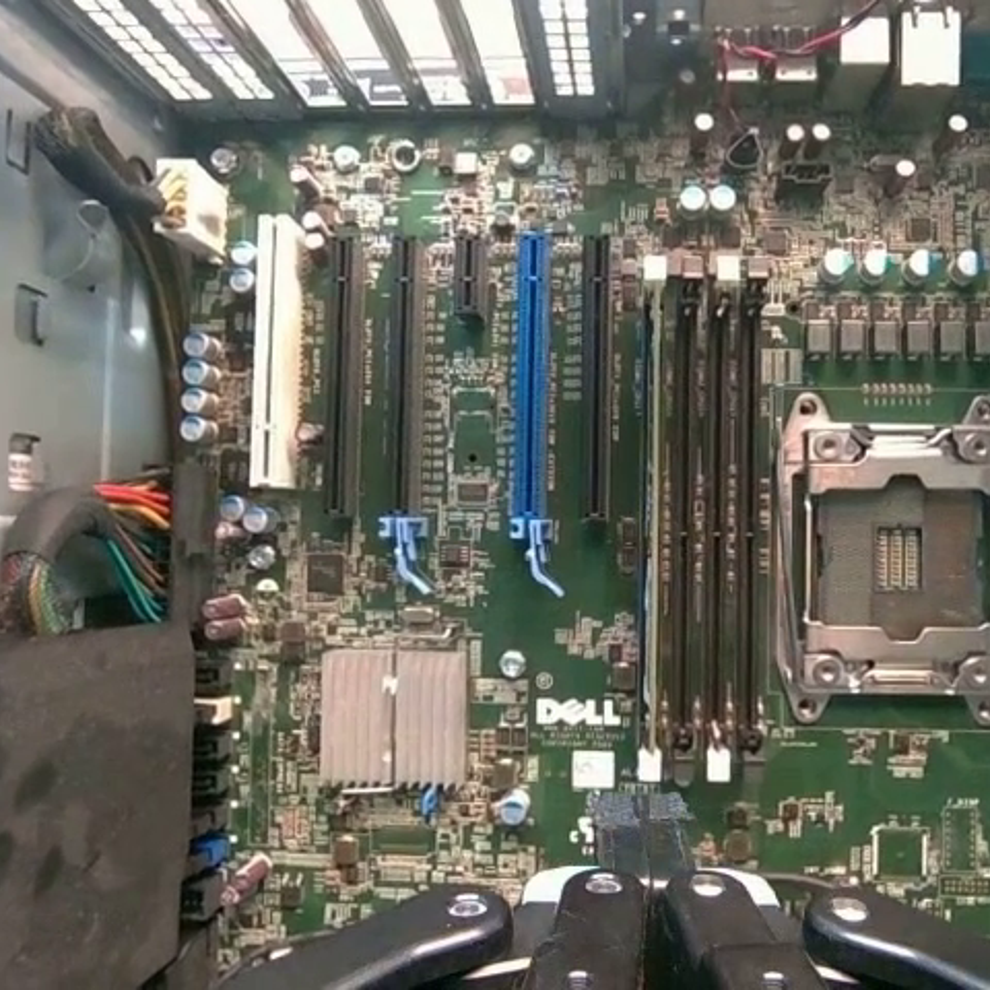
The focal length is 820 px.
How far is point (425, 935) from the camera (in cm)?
8.1
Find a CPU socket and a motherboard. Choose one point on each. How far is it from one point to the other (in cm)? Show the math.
CPU socket: at (904, 557), depth ≈ 25.5 cm
Motherboard: at (477, 681), depth ≈ 25.9 cm
Difference in the image plane ≈ 14.1 cm
Depth difference = 25.9 − 25.5 = 0.4 cm
Distance = √(difference in the image plane² + depth difference²) = √(14.1² + 0.4²) = 14.1 cm
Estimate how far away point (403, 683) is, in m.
0.249
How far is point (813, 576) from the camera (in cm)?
25.3
